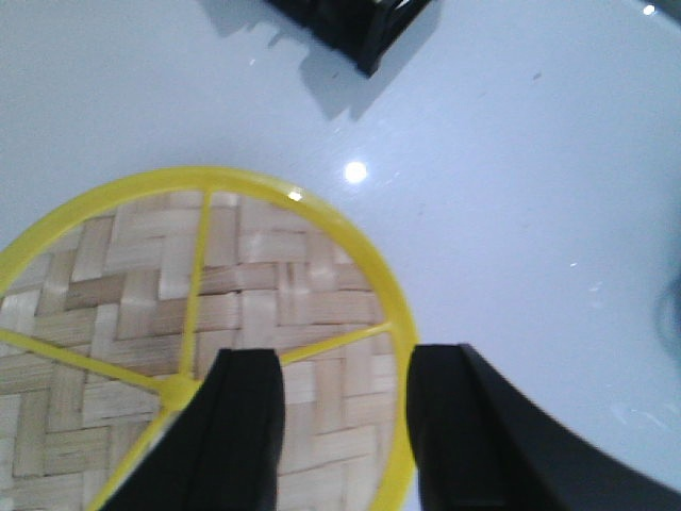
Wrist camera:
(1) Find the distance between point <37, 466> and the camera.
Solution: It's roughly 20.3 centimetres from the lens.
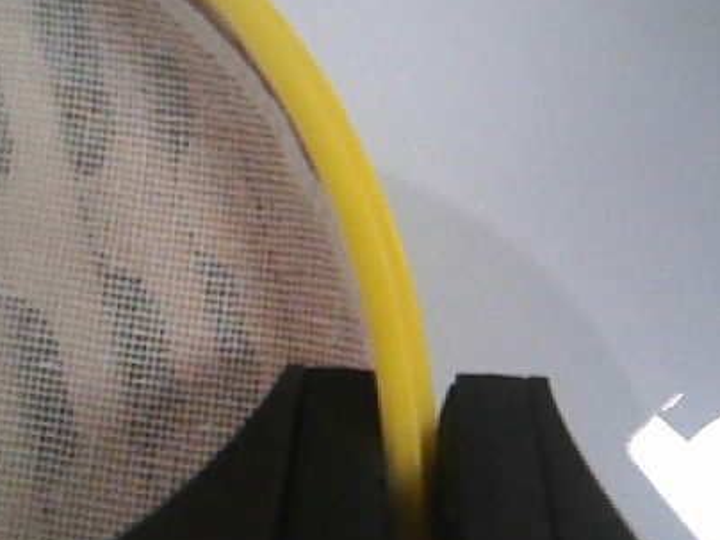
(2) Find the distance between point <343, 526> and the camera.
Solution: It's roughly 8.5 centimetres from the lens.
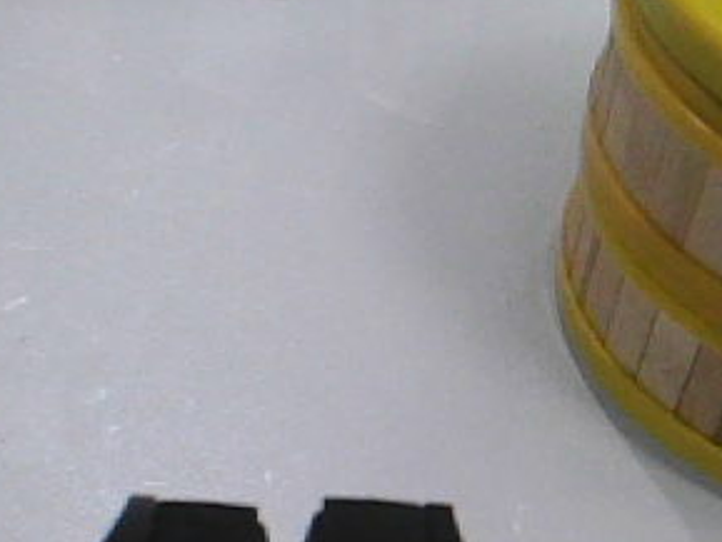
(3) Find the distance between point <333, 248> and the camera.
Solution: It's roughly 48.7 centimetres from the lens.
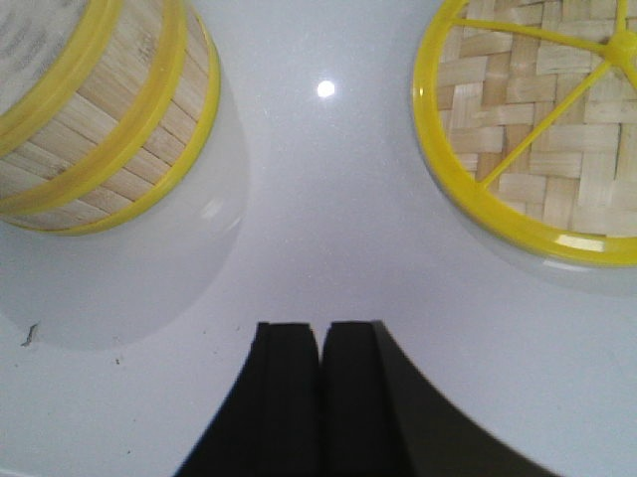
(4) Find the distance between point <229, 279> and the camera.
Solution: It's roughly 33.0 centimetres from the lens.
